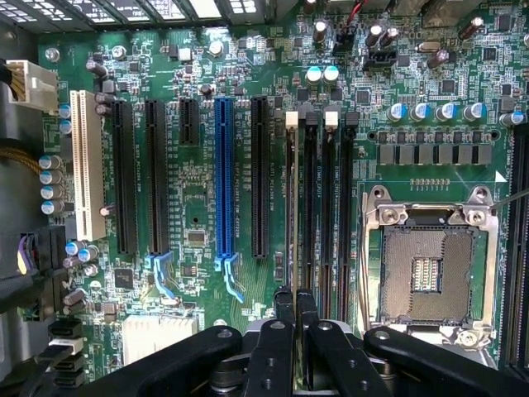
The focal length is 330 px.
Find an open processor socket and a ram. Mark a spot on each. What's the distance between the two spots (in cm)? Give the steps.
Open processor socket: pixel (430, 269), depth ≈ 18.5 cm
Ram: pixel (293, 206), depth ≈ 18.8 cm
Gap across the image ≈ 8.6 cm
Depth gap = 18.8 - 18.5 = 0.3 cm
Straight-line distance = √(gap across the image² + depth gap²) = √(8.6² + 0.3²) = 8.6 cm
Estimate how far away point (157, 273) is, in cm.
18.6
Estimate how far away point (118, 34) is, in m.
0.190
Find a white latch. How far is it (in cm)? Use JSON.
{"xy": [291, 118], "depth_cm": 16.8}
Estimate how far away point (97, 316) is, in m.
0.207
